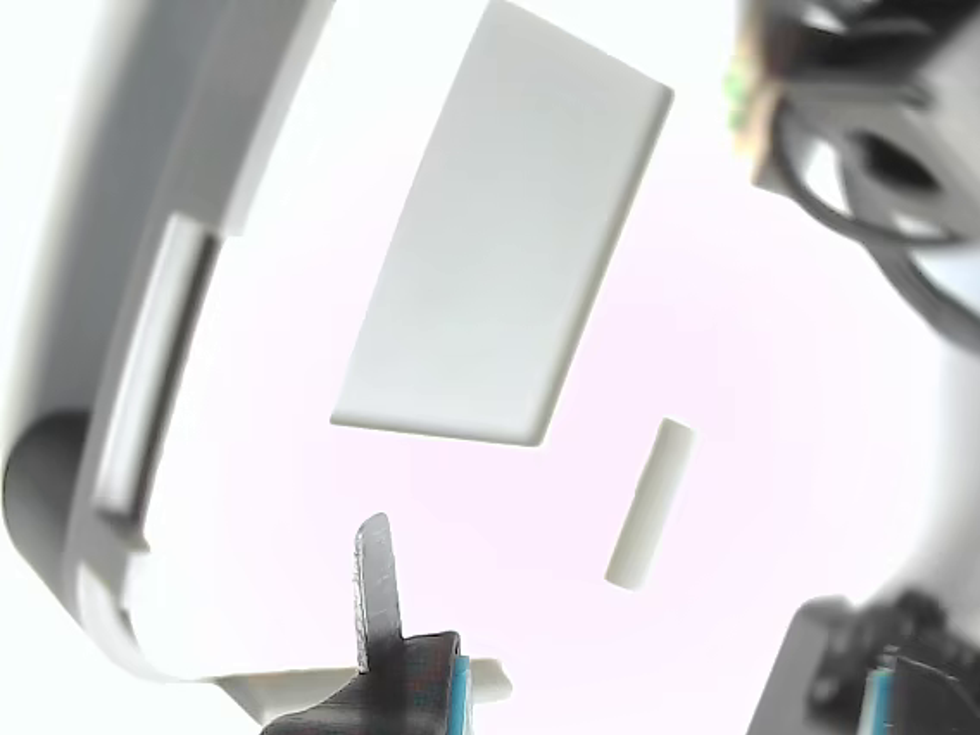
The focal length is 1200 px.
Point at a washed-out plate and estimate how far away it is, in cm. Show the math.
Pixel: (502, 242)
Edges: (430, 433), (581, 40)
Apparent span = √((581 - 430)² + (433 - 40)²) = 421 px
Physical span ≈ 10.5 cm
Distance from the camera = focal length · physical span / apparent span = 1200 · 10.5 / 421 = 29.9 cm
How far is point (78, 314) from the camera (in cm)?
23.8
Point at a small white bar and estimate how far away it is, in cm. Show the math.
Pixel: (651, 504)
Edges: (621, 587), (681, 424)
Apparent span = √((681 - 621)² + (587 - 424)²) = 174 px
Physical span ≈ 5.4 cm
Distance from the camera = focal length · physical span / apparent span = 1200 · 5.4 / 174 = 37.2 cm
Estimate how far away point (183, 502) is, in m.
0.239
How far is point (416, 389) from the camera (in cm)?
28.8
